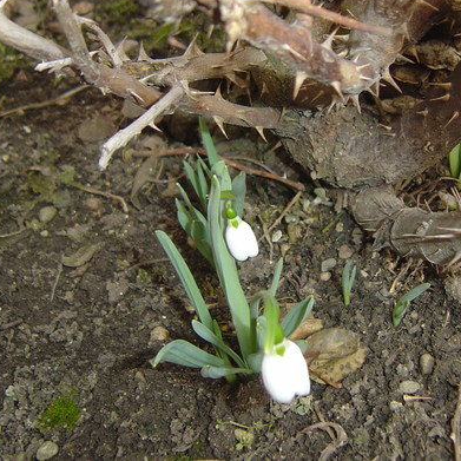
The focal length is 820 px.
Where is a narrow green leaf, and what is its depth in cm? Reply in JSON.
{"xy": [185, 278], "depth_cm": 40.3}
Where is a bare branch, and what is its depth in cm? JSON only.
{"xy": [139, 125], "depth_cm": 36.9}
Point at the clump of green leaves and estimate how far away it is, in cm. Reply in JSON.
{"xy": [218, 255], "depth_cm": 38.7}
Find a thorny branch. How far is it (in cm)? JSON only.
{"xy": [112, 74], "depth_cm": 38.9}
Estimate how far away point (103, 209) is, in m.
0.530
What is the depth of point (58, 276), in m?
0.491
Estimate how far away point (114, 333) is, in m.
0.458
